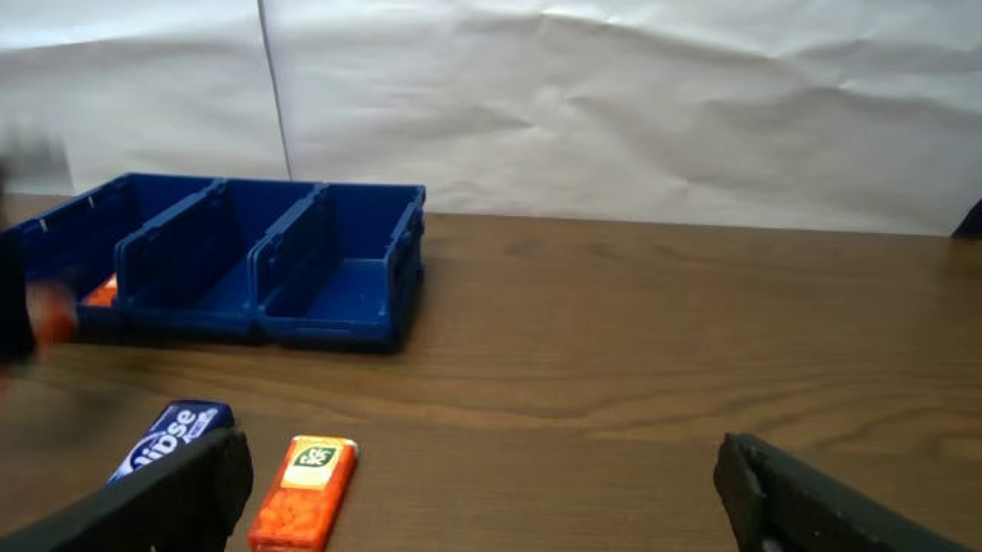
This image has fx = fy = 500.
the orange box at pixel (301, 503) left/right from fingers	left by 10 cm
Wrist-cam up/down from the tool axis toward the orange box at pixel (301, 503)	down
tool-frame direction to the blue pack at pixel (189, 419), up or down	down
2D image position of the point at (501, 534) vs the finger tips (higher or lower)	lower
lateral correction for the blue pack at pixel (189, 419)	left by 17 cm
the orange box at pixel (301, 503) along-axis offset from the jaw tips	9 cm
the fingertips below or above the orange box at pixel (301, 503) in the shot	above
